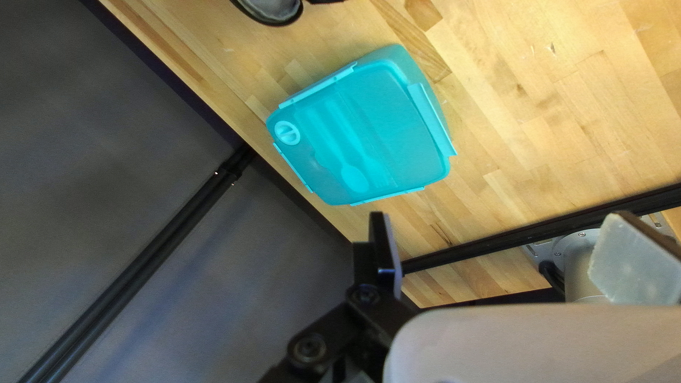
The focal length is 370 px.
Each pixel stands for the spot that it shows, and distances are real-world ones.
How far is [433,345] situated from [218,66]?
0.62 m

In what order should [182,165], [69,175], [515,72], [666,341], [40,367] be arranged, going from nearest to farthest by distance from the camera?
[666,341] → [515,72] → [40,367] → [69,175] → [182,165]

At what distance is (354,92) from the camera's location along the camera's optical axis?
44.7 centimetres

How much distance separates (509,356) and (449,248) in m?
0.68

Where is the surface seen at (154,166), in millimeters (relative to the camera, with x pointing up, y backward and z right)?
(64, -736, -362)

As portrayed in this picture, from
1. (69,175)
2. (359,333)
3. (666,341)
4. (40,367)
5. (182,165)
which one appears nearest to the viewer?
(666,341)

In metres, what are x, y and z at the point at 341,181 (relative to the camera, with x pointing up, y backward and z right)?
(0.025, -0.572, 0.005)

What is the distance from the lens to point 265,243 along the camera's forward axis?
818mm

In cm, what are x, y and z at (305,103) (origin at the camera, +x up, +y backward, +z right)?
(12.3, -48.3, -4.2)

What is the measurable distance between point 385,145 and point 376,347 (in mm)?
408

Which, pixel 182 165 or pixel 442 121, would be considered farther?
pixel 182 165

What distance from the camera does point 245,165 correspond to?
2.700 feet

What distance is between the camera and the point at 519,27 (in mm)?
412

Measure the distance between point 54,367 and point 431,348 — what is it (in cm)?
67.0

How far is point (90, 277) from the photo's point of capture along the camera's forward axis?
0.61m

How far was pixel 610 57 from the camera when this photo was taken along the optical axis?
0.40m

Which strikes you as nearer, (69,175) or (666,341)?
(666,341)

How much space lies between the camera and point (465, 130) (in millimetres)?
531

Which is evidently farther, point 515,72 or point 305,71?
point 305,71

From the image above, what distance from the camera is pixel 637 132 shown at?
45.3cm

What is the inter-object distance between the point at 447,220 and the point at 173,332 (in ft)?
1.72

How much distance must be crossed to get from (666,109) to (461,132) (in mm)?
225

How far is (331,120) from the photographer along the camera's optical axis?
1.608 feet
